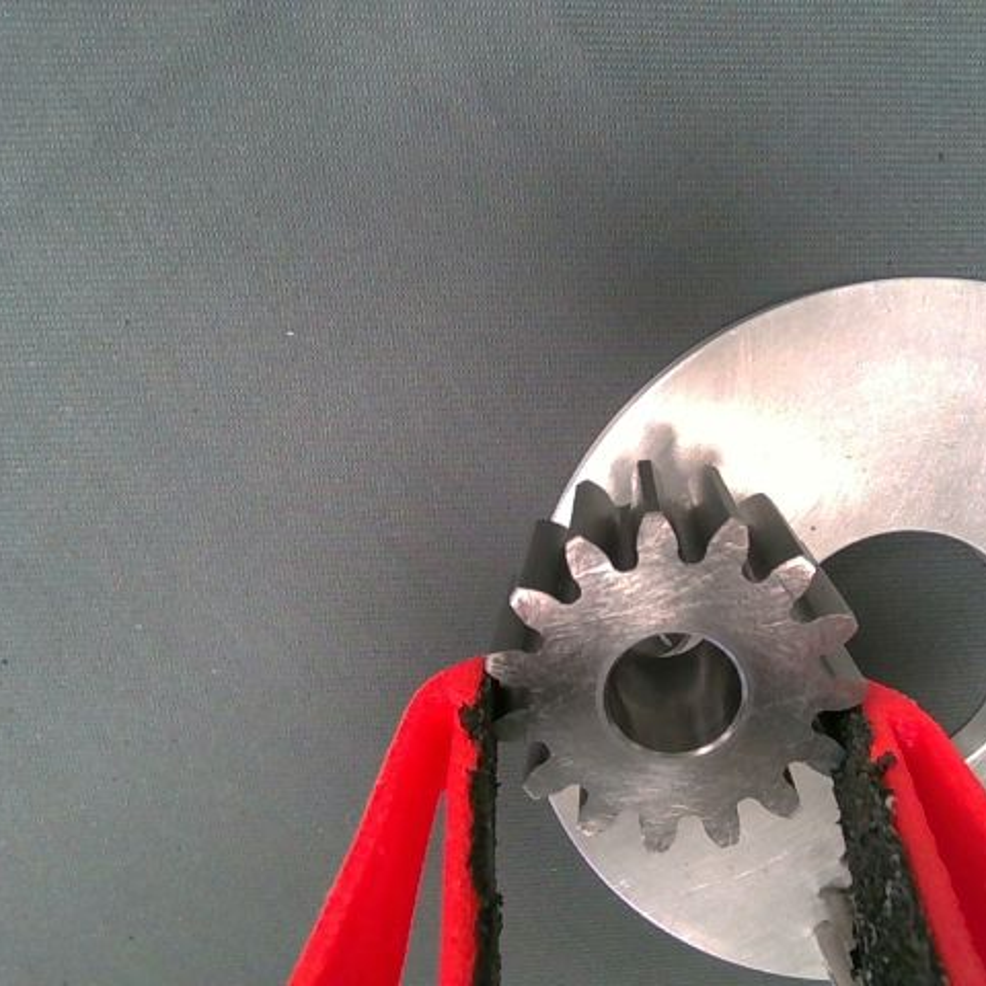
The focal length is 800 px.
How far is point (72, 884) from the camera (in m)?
0.15
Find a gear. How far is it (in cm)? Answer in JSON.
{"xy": [680, 662], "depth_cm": 10.2}
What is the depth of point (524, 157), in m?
0.12
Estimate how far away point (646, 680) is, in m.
0.10
